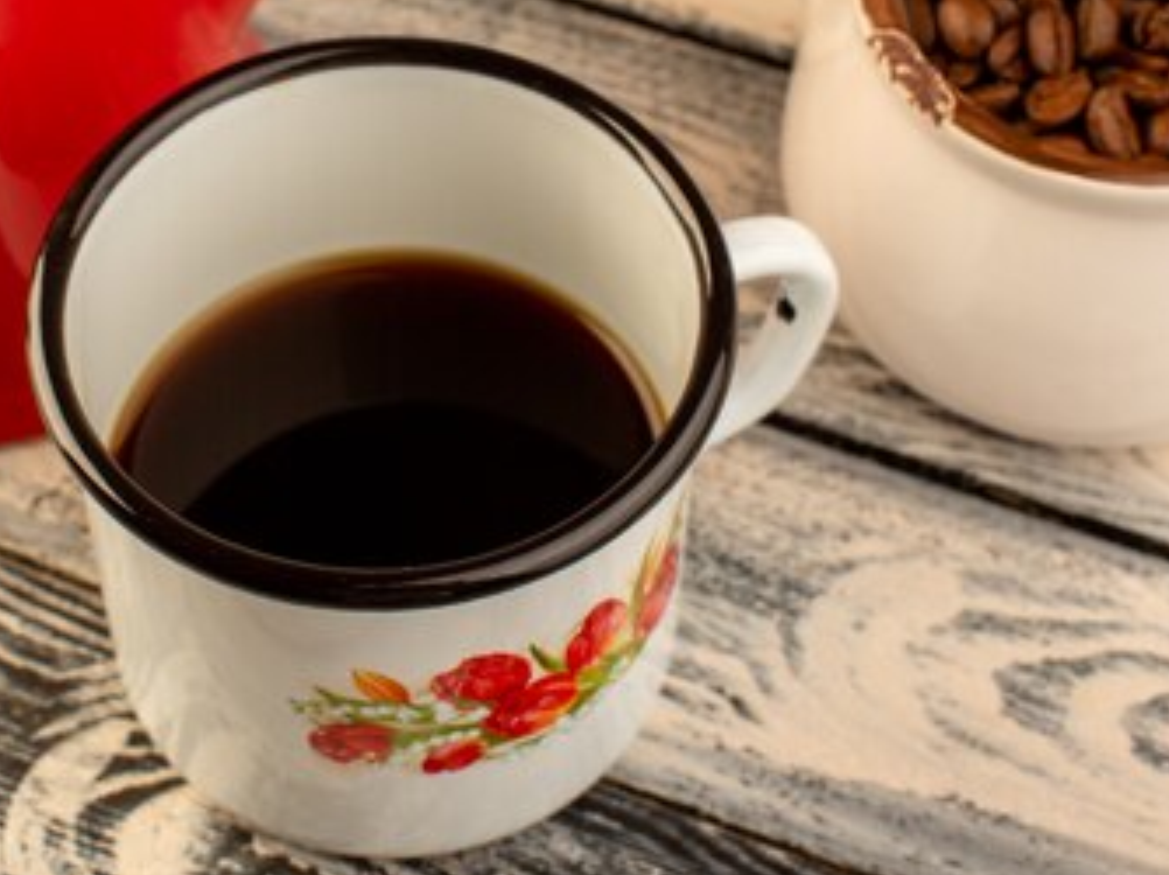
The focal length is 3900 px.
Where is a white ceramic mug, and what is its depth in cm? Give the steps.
Position in the image: (453, 635)
Edges: (369, 852), (432, 47)
Span in the image = sqrt((432 - 369)**2 + (852 - 47)**2) = 807 px
Real span ~ 11.4 cm
Depth = focal length * real span / span in the image = 3900 * 11.4 / 807 = 55.1 cm
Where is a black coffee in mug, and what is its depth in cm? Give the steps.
Position in the image: (383, 414)
Edges: (124, 428), (642, 400)
Span in the image = sqrt((642 - 124)**2 + (428 - 400)**2) = 519 px
Real span ~ 7.6 cm
Depth = focal length * real span / span in the image = 3900 * 7.6 / 519 = 57.1 cm
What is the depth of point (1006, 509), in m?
0.607
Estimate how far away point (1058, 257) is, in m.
0.570
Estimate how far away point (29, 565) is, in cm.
60.3
